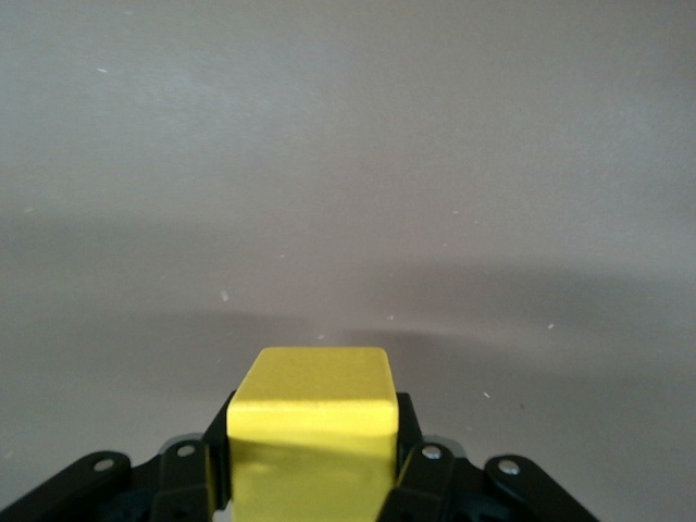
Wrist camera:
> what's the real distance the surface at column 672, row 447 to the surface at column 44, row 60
427 mm
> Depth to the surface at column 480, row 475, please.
111 mm
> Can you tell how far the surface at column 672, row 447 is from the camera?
247 mm
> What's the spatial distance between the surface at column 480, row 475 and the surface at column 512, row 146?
172 mm
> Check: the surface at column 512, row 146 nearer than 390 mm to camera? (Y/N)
Y
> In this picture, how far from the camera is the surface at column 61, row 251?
255 mm
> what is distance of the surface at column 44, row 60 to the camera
235 mm
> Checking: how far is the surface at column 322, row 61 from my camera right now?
224 mm
